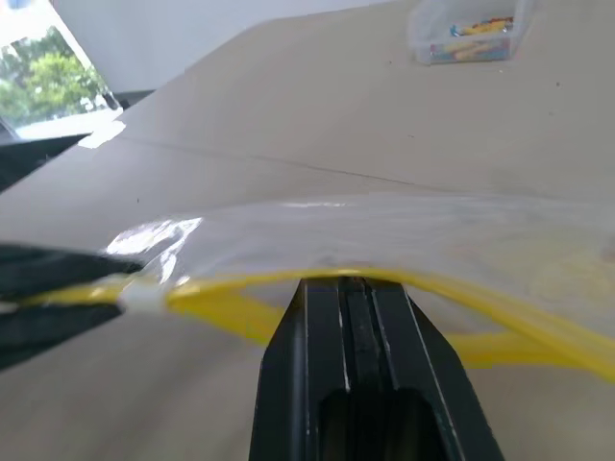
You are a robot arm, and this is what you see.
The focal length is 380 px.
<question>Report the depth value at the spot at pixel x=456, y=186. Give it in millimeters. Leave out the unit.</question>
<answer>236</answer>
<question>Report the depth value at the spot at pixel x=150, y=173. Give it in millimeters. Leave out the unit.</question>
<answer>419</answer>
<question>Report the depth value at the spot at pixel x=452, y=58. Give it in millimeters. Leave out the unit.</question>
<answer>365</answer>
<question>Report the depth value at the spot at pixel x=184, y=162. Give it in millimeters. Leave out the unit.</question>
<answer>405</answer>
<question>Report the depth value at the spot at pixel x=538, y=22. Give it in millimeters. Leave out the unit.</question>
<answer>349</answer>
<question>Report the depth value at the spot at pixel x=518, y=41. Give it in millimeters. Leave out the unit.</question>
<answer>340</answer>
